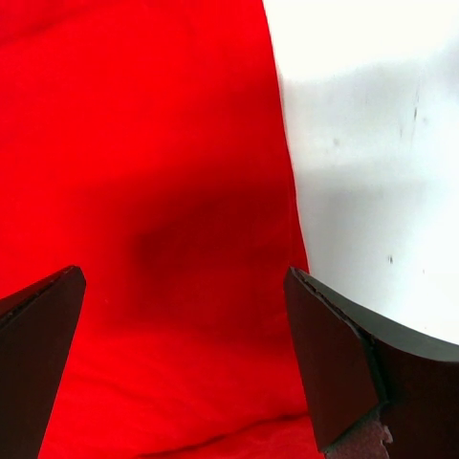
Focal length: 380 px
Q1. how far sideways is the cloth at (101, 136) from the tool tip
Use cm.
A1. Left: 3.8 cm

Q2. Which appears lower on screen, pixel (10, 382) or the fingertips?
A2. Pixel (10, 382)

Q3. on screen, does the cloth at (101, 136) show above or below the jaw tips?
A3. Above

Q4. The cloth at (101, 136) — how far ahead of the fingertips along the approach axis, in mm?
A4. 60 mm

